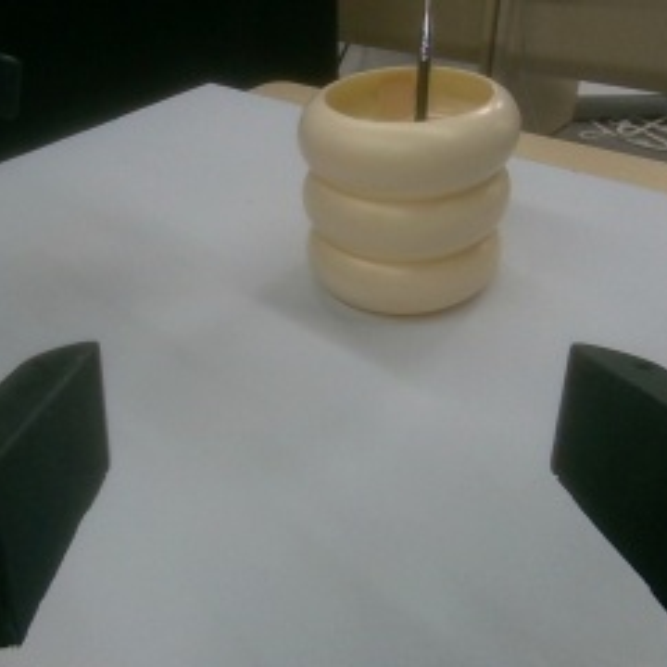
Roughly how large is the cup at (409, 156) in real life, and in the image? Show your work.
Real span ≈ 13.1 cm
Endpoints: (409, 68), (409, 315)
Span in pixels = 315 − 68 = 247 px
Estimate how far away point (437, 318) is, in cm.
30.7
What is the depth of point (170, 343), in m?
0.310
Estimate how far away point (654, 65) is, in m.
1.259
